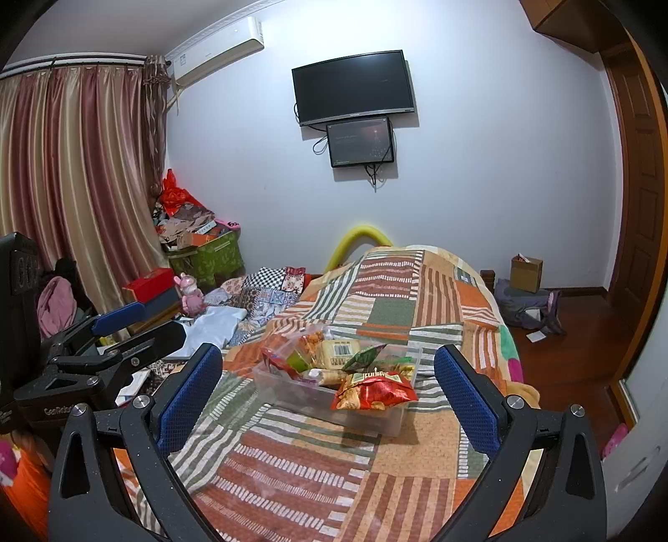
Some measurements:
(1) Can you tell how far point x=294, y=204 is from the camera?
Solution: The depth is 177.4 cm.
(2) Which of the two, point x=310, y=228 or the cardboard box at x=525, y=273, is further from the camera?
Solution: My answer is point x=310, y=228.
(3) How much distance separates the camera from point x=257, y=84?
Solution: Somewhere near 144.5 cm.
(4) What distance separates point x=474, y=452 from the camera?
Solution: Estimated at 25.3 cm.
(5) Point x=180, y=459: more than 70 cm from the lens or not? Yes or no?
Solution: No
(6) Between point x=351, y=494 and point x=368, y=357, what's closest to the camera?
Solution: Pretty sure it's point x=351, y=494.
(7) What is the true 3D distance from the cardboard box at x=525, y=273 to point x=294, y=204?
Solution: My estimate is 158.8 cm.
